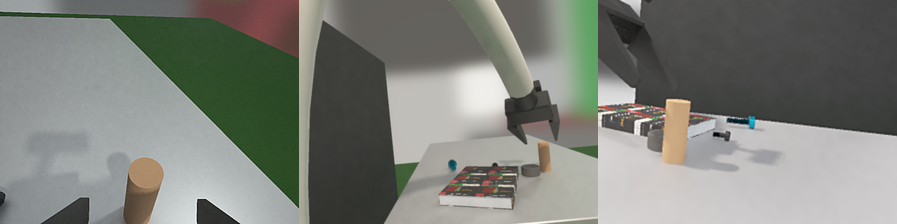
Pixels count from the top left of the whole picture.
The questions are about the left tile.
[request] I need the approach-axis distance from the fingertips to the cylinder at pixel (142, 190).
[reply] 28 millimetres.
